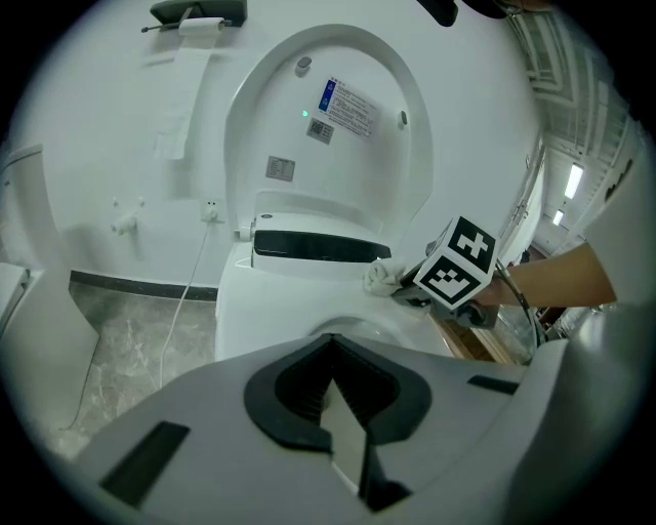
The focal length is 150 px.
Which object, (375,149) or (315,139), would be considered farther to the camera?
(375,149)

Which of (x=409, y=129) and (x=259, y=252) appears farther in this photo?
(x=409, y=129)

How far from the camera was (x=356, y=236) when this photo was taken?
1.066 feet

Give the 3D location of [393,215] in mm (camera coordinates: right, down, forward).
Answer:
(169, -121, 379)

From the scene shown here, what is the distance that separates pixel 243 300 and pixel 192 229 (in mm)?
458

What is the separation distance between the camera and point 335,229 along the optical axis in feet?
1.03

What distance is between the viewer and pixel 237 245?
23.8 cm

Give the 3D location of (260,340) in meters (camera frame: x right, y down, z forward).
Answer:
(-0.080, 0.094, 0.162)

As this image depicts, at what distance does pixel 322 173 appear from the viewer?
282mm

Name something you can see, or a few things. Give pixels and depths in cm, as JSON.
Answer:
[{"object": "cloth", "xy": [385, 274], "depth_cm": 29.1}]

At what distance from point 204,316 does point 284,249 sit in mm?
618

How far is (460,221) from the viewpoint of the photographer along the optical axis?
12.9 centimetres

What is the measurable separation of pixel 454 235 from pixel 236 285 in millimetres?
271

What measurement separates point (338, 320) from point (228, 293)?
18.1 centimetres

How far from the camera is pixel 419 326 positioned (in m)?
0.27

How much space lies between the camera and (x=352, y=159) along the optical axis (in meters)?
0.29

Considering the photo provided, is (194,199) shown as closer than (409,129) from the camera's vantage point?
No

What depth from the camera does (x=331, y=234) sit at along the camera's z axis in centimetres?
28.8
